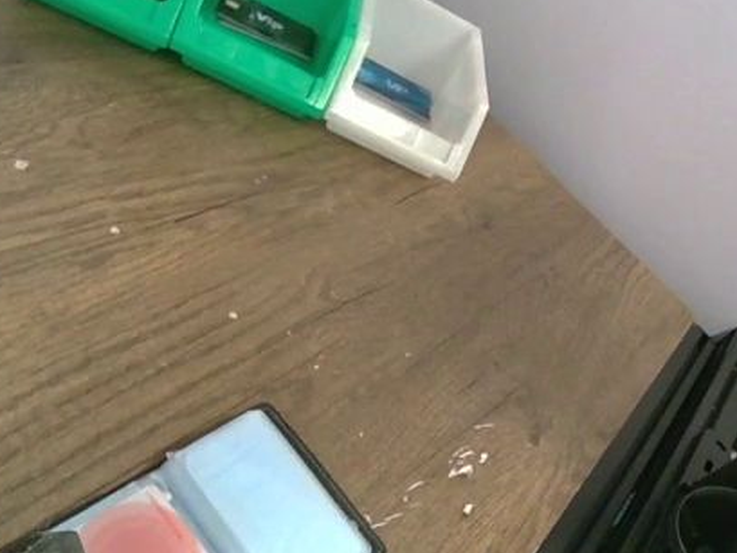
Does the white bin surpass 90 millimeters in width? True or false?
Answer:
True.
